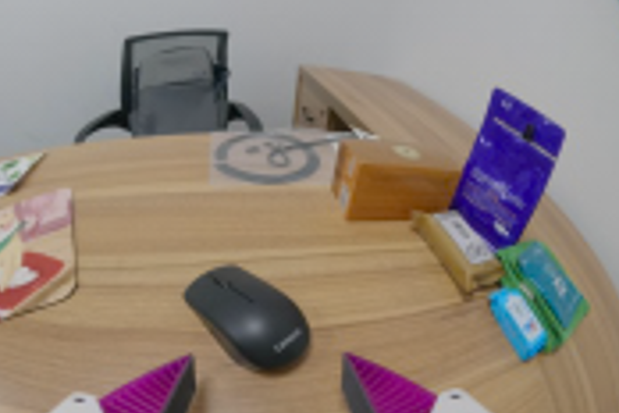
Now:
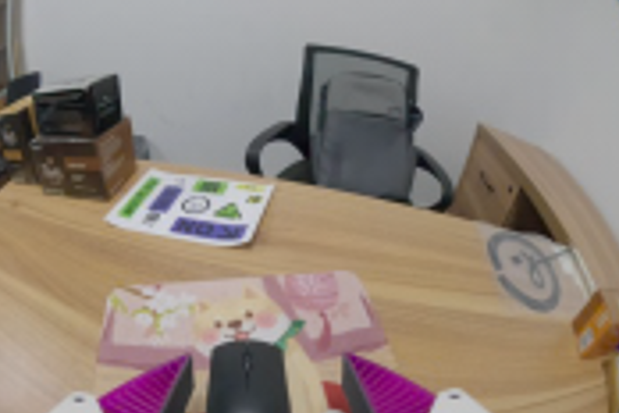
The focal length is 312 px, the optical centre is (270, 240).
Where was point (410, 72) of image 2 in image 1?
[221, 37]
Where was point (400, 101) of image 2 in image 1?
[204, 64]
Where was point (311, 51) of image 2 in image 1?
[129, 43]
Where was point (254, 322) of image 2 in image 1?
[1, 229]
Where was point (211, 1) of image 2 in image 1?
[57, 21]
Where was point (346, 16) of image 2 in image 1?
[171, 3]
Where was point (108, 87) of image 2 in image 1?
out of view
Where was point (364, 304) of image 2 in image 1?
[67, 203]
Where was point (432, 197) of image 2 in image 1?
hidden
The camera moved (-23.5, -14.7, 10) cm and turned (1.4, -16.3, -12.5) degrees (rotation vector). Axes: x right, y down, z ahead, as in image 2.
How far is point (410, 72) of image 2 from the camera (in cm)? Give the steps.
Same point in image 1: (221, 37)
Lens distortion: too large to triangulate
Depth: about 90.6 cm
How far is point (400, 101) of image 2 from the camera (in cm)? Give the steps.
Same point in image 1: (204, 64)
Lens distortion: too large to triangulate
Depth: about 85.8 cm
